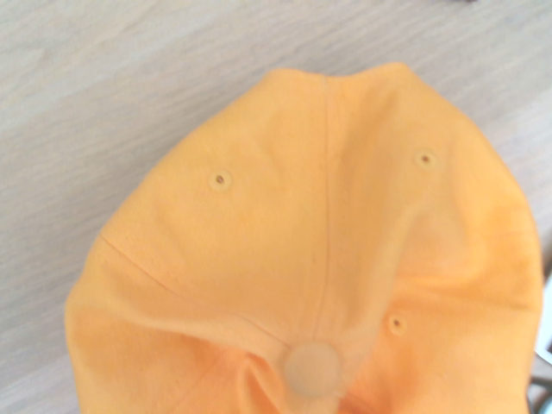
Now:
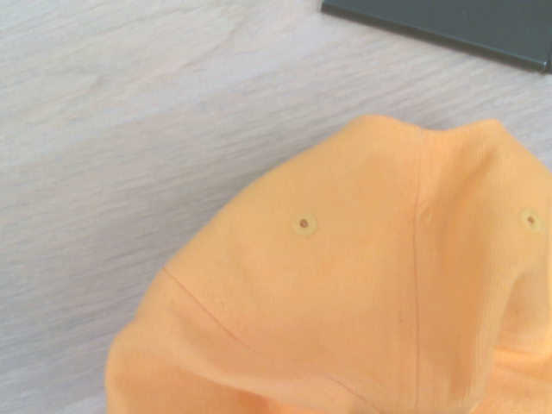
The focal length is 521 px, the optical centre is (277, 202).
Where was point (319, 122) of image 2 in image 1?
[258, 72]
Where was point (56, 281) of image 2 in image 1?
[33, 248]
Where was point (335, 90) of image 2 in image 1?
[271, 38]
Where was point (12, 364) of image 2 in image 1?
[5, 325]
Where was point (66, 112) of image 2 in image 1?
[19, 89]
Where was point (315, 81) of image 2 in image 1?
[250, 32]
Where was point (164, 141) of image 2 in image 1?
[113, 106]
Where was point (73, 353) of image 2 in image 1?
[58, 310]
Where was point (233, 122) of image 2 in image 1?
[176, 81]
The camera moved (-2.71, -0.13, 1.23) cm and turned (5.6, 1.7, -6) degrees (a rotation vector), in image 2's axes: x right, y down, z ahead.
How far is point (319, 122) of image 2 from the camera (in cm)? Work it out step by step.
Match in image 1: (258, 72)
Lens distortion: small
With the camera's turn undone = (258, 72) rotated by (-5.6, -1.7, 6) degrees = (254, 123)
Disparity in x = 254 - 319 = -65 px
Pixels from centre = 254 - 277 = -23 px
Depth = (focal length · move right - pixels from centre · move ahead) / disparity = (521 · (-2.71) - (-23) · 1.23) / (-65) = (-1411.91 - (-28.29)) / (-65) = -1383.62 / (-65) = 21.3 cm
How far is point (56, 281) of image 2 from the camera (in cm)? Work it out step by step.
Match in image 1: (33, 248)
Lens distortion: small
With the camera's turn undone = (33, 248) rotated by (-5.6, -1.7, 6) degrees = (5, 273)
Disparity in x = 5 - 56 = -51 px
Pixels from centre = 5 - 277 = -272 px
Depth = (focal length · move right - pixels from centre · move ahead) / disparity = (521 · (-2.71) - (-272) · 1.23) / (-51) = (-1411.91 - (-334.56)) / (-51) = -1077.35 / (-51) = 21.1 cm
